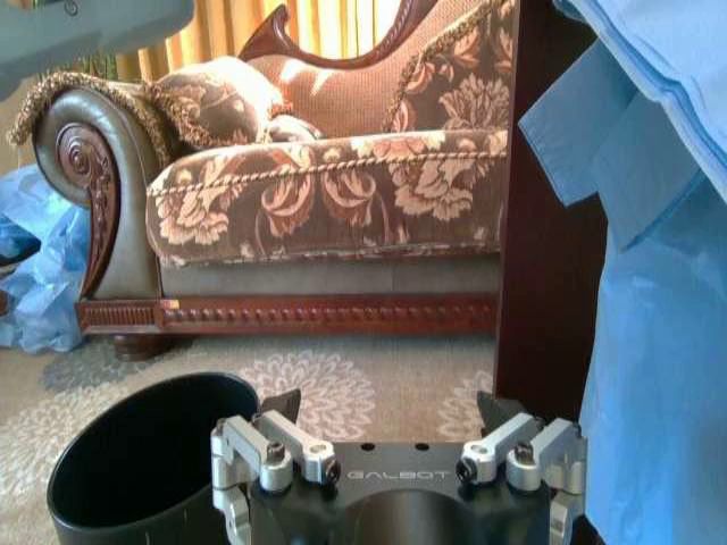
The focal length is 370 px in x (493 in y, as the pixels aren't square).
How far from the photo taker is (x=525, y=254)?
1.976 feet

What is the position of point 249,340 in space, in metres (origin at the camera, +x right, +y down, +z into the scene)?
(-0.381, 0.148, 1.203)

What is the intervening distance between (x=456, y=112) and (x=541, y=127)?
1235 mm

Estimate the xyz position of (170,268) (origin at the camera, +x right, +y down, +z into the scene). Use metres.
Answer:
(-0.552, -0.024, 1.041)

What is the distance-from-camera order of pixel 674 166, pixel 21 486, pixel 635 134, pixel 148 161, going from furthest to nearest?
pixel 148 161
pixel 21 486
pixel 635 134
pixel 674 166

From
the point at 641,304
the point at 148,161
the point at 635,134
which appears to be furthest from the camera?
the point at 148,161

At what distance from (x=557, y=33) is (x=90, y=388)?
1266 mm

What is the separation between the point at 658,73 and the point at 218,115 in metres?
1.121

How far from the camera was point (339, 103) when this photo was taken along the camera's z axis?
5.502 ft

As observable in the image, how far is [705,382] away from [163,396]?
58.3 centimetres

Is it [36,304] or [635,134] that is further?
[36,304]

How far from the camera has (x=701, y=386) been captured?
0.227 meters

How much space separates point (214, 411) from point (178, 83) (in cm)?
82.7

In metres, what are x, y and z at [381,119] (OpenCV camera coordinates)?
(0.066, -0.529, 1.628)

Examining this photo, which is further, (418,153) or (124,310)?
(124,310)

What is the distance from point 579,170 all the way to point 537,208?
0.362 meters

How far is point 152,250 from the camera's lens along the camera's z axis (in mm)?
1045

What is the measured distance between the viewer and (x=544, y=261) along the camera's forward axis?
60.1 cm

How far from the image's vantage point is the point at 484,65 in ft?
4.629

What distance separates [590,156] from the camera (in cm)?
24.2

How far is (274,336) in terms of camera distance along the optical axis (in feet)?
3.960

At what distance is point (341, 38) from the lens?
2.307m
